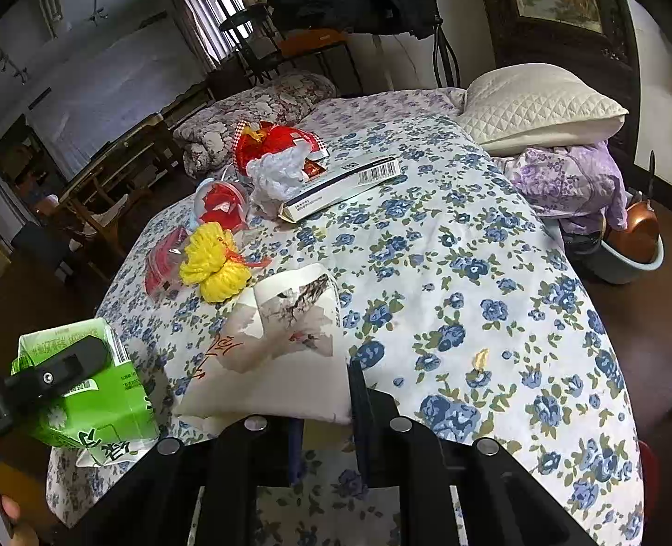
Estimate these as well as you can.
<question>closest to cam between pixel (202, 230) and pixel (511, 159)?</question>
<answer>pixel (202, 230)</answer>
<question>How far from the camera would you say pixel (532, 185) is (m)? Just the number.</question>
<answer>0.347</answer>
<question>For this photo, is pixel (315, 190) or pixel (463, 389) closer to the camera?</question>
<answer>pixel (463, 389)</answer>
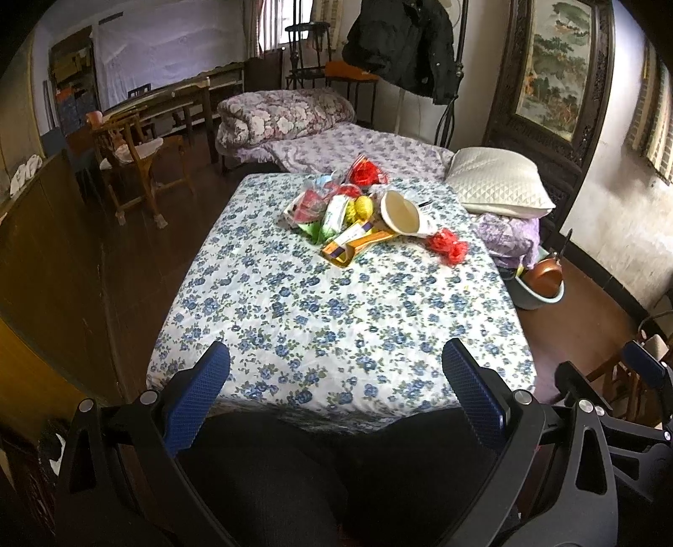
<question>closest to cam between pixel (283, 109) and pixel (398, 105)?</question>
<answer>pixel (283, 109)</answer>
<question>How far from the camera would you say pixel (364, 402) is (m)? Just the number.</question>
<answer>0.238</answer>
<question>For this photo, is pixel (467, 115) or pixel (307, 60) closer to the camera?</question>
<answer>pixel (467, 115)</answer>
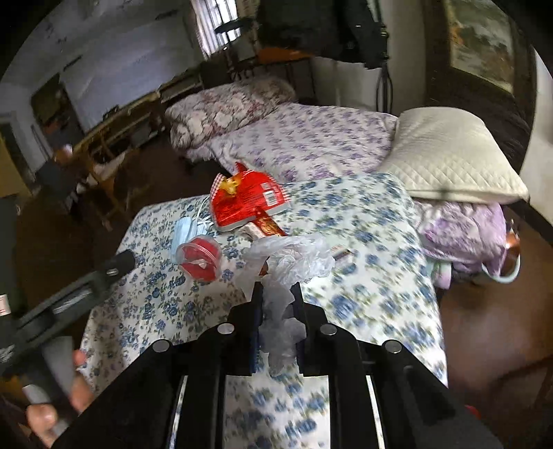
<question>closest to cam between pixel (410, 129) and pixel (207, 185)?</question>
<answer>pixel (410, 129)</answer>
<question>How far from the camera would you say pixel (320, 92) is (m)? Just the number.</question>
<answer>1.370</answer>
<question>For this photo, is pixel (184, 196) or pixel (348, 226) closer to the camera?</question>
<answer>pixel (348, 226)</answer>
